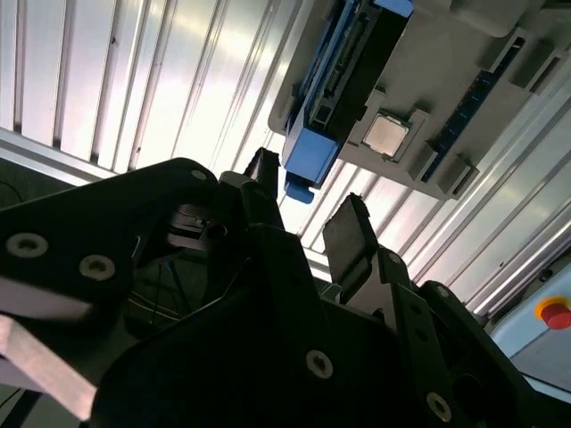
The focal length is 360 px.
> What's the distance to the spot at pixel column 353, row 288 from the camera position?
The spot at pixel column 353, row 288 sits about 12.3 centimeters away.
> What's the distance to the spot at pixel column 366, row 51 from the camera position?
The spot at pixel column 366, row 51 sits about 16.8 centimeters away.
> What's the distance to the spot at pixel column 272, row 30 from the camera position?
The spot at pixel column 272, row 30 sits about 30.5 centimeters away.
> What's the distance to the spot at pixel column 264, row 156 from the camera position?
The spot at pixel column 264, row 156 sits about 14.1 centimeters away.
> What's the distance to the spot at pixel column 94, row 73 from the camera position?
The spot at pixel column 94, row 73 sits about 33.2 centimeters away.
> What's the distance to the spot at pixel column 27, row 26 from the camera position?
The spot at pixel column 27, row 26 sits about 31.4 centimeters away.
